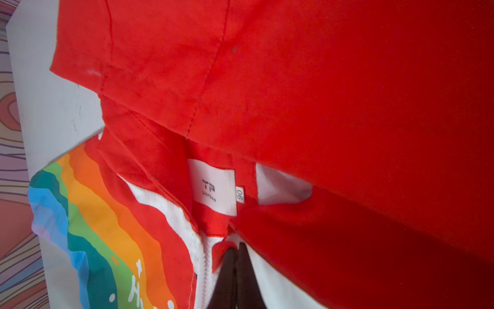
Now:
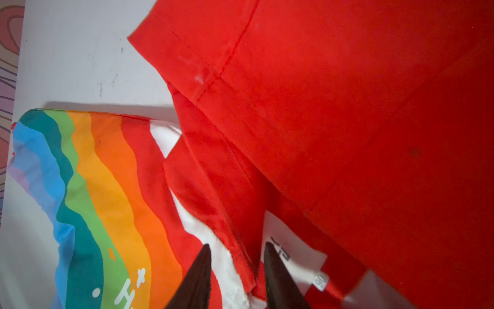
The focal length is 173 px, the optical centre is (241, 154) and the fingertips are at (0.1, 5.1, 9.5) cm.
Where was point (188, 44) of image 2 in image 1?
[83, 52]
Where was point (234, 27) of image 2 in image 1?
[104, 24]
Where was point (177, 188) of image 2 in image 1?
[117, 167]
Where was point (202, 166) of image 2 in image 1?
[119, 138]
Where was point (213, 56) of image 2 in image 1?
[101, 52]
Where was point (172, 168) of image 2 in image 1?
[107, 152]
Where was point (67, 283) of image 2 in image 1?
[88, 299]
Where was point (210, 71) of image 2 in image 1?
[104, 65]
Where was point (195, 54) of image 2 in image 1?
[91, 57]
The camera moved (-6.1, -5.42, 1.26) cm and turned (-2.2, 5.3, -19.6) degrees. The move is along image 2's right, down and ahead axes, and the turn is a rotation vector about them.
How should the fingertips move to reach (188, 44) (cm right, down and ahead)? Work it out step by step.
Same point in image 1: (83, 52)
Lens distortion: small
Without the rotation = (83, 52) rotated by (2.2, -5.3, 19.6) degrees = (97, -23)
Shift in x = 97 - 188 = -91 px
Pixels from centre = 97 - 241 = -144 px
Depth = (focal length * move right - pixels from centre * move ahead) / shift = (173 * (-6.1) - (-144) * 1.26) / (-91) = (-1055.3 - (-181.44)) / (-91) = -873.86 / (-91) = 9.6 cm
Right of the camera ≈ -3.0 cm
Down from the camera ≈ -5.7 cm
Offset = (right, down, depth) - fingertips = (-3.0, -5.7, 9.6) - (0.1, 5.1, 9.5) = (-3.1, -10.8, 0.1) cm
Between the fingers? no
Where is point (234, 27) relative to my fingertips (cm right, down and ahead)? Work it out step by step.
Same point in image 1: (104, 24)
Lens distortion: small
Without the rotation = (104, 24) rotated by (2.2, -5.3, 19.6) degrees = (131, -43)
Shift in x = 131 - 234 = -103 px
Pixels from centre = 131 - 241 = -110 px
Depth = (focal length * move right - pixels from centre * move ahead) / shift = (173 * (-6.1) - (-110) * 1.26) / (-103) = (-1055.3 - (-138.6)) / (-103) = -916.7 / (-103) = 8.9 cm
Right of the camera ≈ -0.4 cm
Down from the camera ≈ -6.1 cm
Offset = (right, down, depth) - fingertips = (-0.4, -6.1, 8.9) - (0.1, 5.1, 9.5) = (-0.5, -11.2, -0.6) cm
Between the fingers? no
